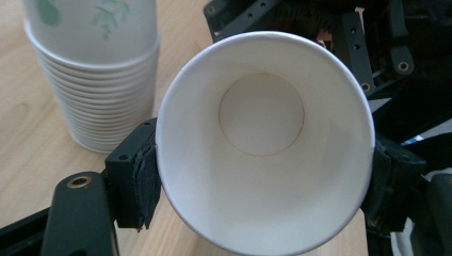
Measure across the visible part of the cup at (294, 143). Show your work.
Actual size: about 7.5 cm
Edge pixels: (156, 143), (373, 143)
Size in the image = 373 - 156 = 217 px
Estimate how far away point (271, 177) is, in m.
0.12
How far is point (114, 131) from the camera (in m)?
0.18
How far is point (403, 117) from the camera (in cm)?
40.5
